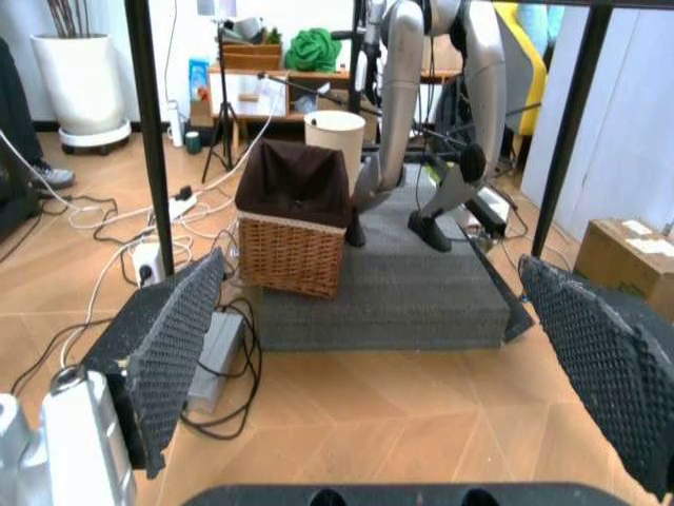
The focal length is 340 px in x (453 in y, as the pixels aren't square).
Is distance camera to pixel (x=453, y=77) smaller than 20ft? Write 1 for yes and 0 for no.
1
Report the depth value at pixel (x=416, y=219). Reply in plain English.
Pixel (x=416, y=219) lies at roughly 4.5ft from the camera.
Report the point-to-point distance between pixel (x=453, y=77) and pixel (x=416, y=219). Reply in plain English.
distance from pixel (x=453, y=77) to pixel (x=416, y=219) is roughly 4.3ft
